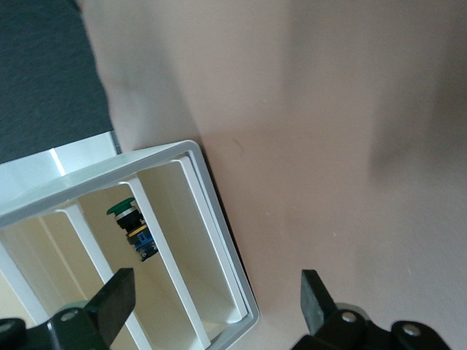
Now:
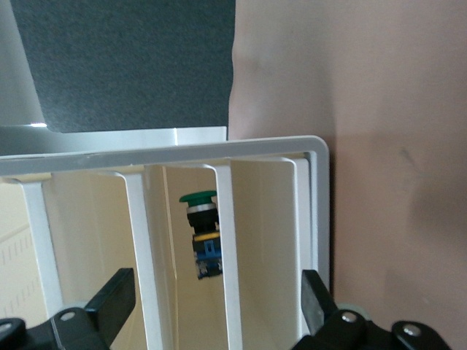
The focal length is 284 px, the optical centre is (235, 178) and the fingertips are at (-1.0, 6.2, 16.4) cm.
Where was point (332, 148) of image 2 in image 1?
[201, 144]
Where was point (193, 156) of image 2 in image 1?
[110, 179]
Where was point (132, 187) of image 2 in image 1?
[73, 215]
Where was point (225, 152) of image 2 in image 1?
[131, 170]
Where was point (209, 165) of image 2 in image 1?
[122, 182]
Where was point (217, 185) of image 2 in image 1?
[134, 193]
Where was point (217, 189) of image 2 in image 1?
[134, 195]
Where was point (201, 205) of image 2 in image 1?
[125, 211]
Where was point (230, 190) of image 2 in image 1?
[144, 193]
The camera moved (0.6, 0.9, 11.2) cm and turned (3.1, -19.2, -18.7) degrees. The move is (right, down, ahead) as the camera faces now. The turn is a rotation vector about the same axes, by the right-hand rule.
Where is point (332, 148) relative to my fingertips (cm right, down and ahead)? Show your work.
Same point in image 1: (201, 144)
Lens distortion: small
With the camera's turn undone = (201, 144) rotated by (-3.1, 19.2, 18.7) degrees = (306, 165)
Disparity in x = 306 - 332 = -26 px
Pixels from centre = 306 - 235 = 71 px
Depth = (focal length × move right - pixels from centre × move ahead) / disparity = (284 × 0.6 - 71 × 11.2) / (-26) = (170.4 - 795.2) / (-26) = -624.8 / (-26) = 24.0 cm
Right of the camera = (x - centre x) × depth / focal length = (332 - 235) × 24.0 / 284 = 8.2 cm
Down from the camera = (y - centre y) × depth / focal length = (148 - 178) × 24.0 / 284 = -2.5 cm
From the fingertips = (right, down, depth) - fingertips = (8.2, -2.5, 24.0) - (-1.0, 6.2, 16.4) = (9.2, -8.7, 7.6) cm
Between the fingers? no
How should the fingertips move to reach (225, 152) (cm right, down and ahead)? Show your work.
Same point in image 1: (131, 170)
Lens distortion: small
With the camera's turn undone = (131, 170) rotated by (-3.1, 19.2, 18.7) degrees = (234, 169)
Disparity in y = 169 - 152 = 17 px
Pixels from centre = 169 - 178 = -9 px
Depth = (focal length × move down - pixels from centre × move ahead) / disparity = (284 × 0.9 - (-9) × 11.2) / 17 = (255.6 - (-100.8)) / 17 = 356.4 / 17 = 21.0 cm
Right of the camera = (x - centre x) × depth / focal length = (225 - 235) × 21.0 / 284 = -0.7 cm
Down from the camera = (y - centre y) × depth / focal length = (152 - 178) × 21.0 / 284 = -1.9 cm
From the fingertips = (right, down, depth) - fingertips = (-0.7, -1.9, 21.0) - (-1.0, 6.2, 16.4) = (0.3, -8.1, 4.6) cm
Between the fingers? no
